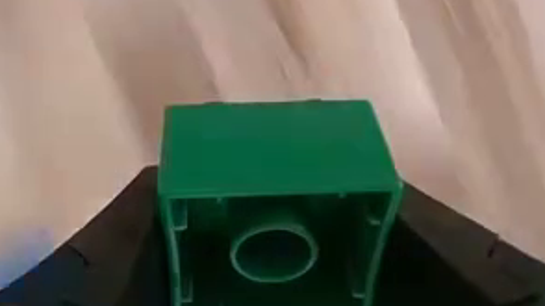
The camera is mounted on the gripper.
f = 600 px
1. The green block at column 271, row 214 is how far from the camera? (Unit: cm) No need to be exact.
9
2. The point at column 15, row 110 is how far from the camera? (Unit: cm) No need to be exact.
26
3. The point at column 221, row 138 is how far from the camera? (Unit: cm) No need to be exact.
9
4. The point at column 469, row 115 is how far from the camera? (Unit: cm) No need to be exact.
28
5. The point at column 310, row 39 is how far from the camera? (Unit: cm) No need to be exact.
27
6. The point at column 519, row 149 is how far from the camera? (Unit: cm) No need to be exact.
29
